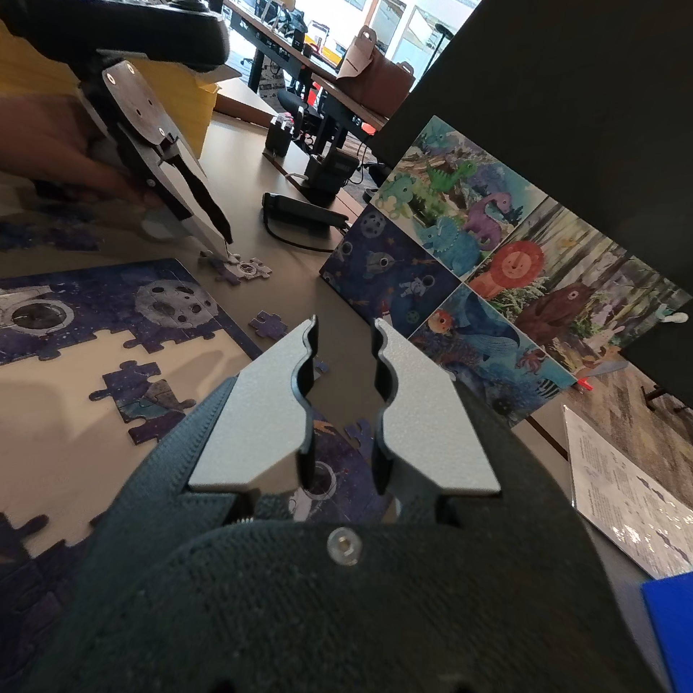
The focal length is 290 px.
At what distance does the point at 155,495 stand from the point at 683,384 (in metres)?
0.432

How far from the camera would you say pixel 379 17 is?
15.742ft

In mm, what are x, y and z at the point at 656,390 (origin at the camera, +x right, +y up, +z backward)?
(3421, -484, -3210)

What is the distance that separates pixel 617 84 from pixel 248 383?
0.446 m

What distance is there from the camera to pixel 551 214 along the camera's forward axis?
0.286 m

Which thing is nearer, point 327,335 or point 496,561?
point 496,561

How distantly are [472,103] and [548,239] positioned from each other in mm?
187

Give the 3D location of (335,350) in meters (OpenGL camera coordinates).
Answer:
(-0.012, -0.004, -0.314)

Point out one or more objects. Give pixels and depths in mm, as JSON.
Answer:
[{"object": "puzzle box", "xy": [469, 281], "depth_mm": 322}, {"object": "printed sheet", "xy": [619, 487], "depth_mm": 401}, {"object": "joined group", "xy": [146, 397], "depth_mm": 194}]

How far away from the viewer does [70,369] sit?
18.4cm

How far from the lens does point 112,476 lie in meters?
0.160

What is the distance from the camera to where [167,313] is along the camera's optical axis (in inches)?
9.62

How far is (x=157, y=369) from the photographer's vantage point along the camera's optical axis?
0.686ft

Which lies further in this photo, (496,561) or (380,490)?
(380,490)

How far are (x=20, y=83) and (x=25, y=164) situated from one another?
0.614 ft

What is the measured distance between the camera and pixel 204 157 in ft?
1.527

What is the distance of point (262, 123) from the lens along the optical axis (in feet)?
2.392

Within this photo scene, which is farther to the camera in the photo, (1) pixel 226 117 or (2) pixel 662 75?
(1) pixel 226 117
